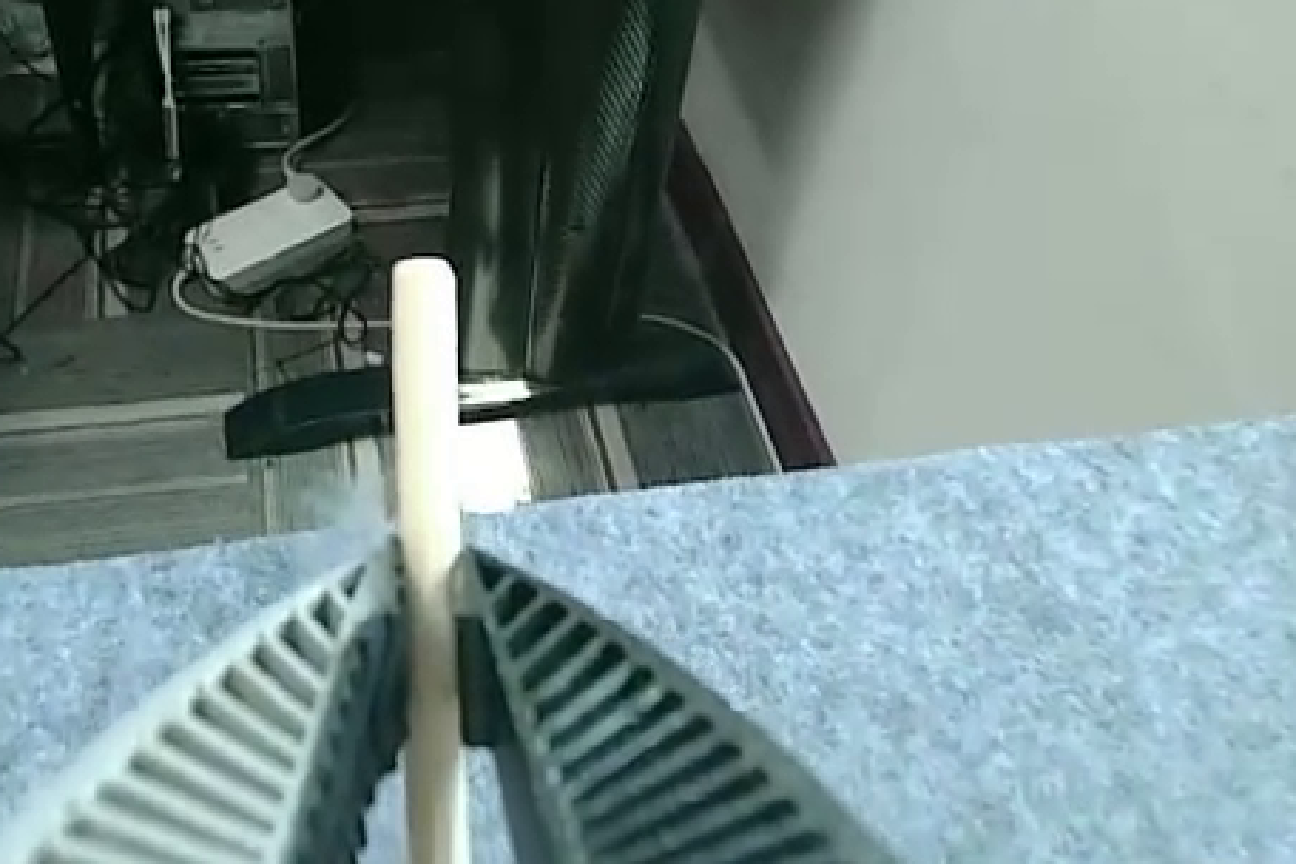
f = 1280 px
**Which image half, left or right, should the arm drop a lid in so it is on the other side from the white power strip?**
right

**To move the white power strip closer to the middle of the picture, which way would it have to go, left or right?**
right

